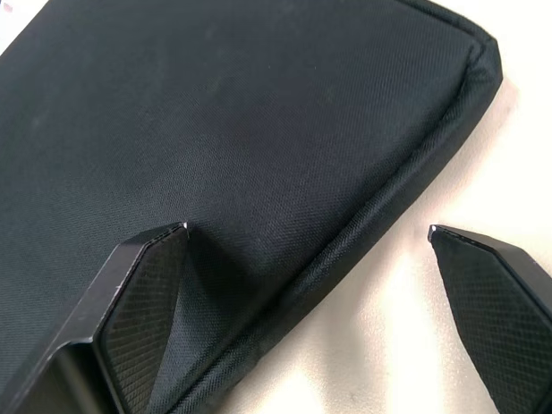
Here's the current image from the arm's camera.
[request] Work out how far the spot at (406, 107) is from the camera's viewpoint.
[1] 9.3 centimeters
[2] 15.6 centimeters
[reply] [1] 9.3 centimeters
[request] Depth of the spot at (542, 184) from the viewer?
[1] 9.9 centimeters
[2] 3.6 centimeters
[3] 2.1 centimeters
[4] 5.9 centimeters
[reply] [1] 9.9 centimeters
[request] Going by depth from the camera, is the spot at (183, 360) the nearer one relative to the spot at (212, 29)?
[1] Yes
[2] No
[reply] [1] Yes
[request] From the camera, how far is the spot at (238, 350)?
[1] 35.3 centimeters
[2] 18.0 centimeters
[3] 9.2 centimeters
[4] 4.7 centimeters
[reply] [3] 9.2 centimeters
[request] I want to know how far the spot at (285, 284) is from the camera.
[1] 9.1 centimeters
[2] 19.5 centimeters
[reply] [1] 9.1 centimeters
